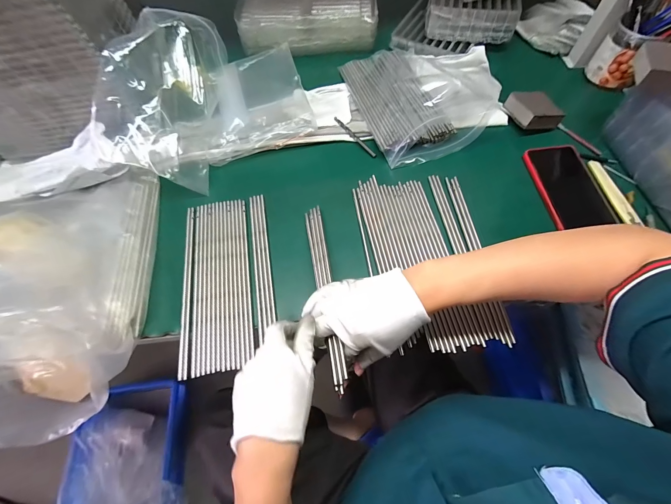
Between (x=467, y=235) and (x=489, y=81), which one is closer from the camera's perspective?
(x=467, y=235)

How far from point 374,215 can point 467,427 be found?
0.29 meters

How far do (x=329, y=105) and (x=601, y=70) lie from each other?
47.5cm

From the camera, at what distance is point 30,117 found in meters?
0.47

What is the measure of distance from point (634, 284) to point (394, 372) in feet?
1.16

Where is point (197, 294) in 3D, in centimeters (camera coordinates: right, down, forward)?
(-18.8, 5.8, 40.4)

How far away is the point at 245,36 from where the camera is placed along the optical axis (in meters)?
0.60

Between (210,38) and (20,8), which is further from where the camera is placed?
(210,38)

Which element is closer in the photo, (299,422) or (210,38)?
(299,422)

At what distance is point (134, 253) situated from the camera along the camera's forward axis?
42.4 centimetres

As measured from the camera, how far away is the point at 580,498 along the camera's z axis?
0.15 meters

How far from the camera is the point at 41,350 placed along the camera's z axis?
0.29 metres

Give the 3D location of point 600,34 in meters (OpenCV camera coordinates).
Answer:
(0.448, -0.368, 0.502)

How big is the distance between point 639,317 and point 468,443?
168 millimetres

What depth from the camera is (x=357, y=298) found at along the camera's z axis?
31.9cm

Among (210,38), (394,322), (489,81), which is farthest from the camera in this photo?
(489,81)

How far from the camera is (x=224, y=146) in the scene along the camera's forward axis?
510 millimetres

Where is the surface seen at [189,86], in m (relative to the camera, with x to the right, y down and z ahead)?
(-0.230, -0.261, 0.469)

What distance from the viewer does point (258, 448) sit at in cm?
23.5

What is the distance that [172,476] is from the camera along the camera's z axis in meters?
0.85

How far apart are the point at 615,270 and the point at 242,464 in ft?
1.15

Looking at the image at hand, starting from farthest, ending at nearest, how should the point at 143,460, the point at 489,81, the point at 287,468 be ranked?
the point at 143,460, the point at 489,81, the point at 287,468

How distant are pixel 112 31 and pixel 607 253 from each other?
68.8 cm
